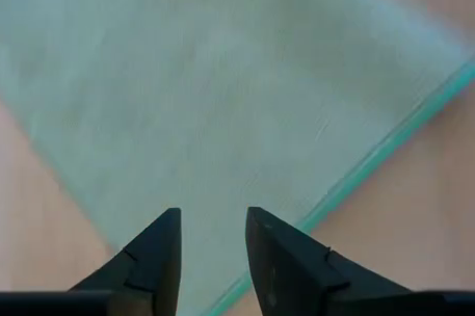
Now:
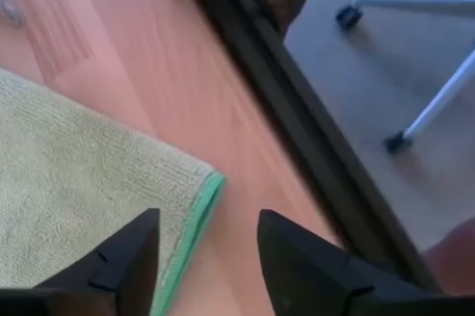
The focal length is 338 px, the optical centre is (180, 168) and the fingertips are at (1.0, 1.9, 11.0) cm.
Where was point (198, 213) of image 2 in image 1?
[422, 116]
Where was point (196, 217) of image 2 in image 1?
[419, 119]
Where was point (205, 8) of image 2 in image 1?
out of view
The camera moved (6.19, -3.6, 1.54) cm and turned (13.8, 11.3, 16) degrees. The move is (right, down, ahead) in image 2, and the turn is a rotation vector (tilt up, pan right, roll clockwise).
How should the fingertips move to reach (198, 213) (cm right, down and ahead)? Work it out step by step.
Same point in image 1: (422, 116)
Lens distortion: small
Corrected for the turn = (422, 116) rotated by (-13.8, -11.3, -16) degrees = (319, 150)
Shift in x = 319 - 198 = 121 px
Pixels from centre = 319 - 180 = 139 px
Depth = (focal length * move right - pixels from centre * move ahead) / shift = (338 * 6.19 - 139 * 1.54) / 121 = (2092.22 - 214.06) / 121 = 1878.16 / 121 = 15.5 cm
Right of the camera = (x - centre x) * depth / focal length = (198 - 180) * 15.5 / 338 = 0.8 cm
Down from the camera = (y - centre y) * depth / focal length = (213 - 168) * 15.5 / 338 = 2.1 cm
Offset = (right, down, depth) - fingertips = (0.8, 2.1, 15.5) - (1.0, 1.9, 11.0) = (-0.2, 0.2, 4.5) cm
Would the fingertips close on that exact spot? no
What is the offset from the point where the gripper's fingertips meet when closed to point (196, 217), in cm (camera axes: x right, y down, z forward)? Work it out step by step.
Same point in image 1: (419, 119)
Lens distortion: small
Corrected for the turn = (419, 119) rotated by (-13.8, -11.3, -16) degrees = (318, 153)
Shift in x = 318 - 196 = 122 px
Pixels from centre = 318 - 180 = 138 px
Depth = (focal length * move right - pixels from centre * move ahead) / shift = (338 * 6.19 - 138 * 1.54) / 122 = (2092.22 - 212.52) / 122 = 1879.7 / 122 = 15.4 cm
Right of the camera = (x - centre x) * depth / focal length = (196 - 180) * 15.4 / 338 = 0.7 cm
Down from the camera = (y - centre y) * depth / focal length = (217 - 168) * 15.4 / 338 = 2.2 cm
Offset = (right, down, depth) - fingertips = (0.7, 2.2, 15.4) - (1.0, 1.9, 11.0) = (-0.3, 0.3, 4.4) cm
Would the fingertips close on that exact spot? no
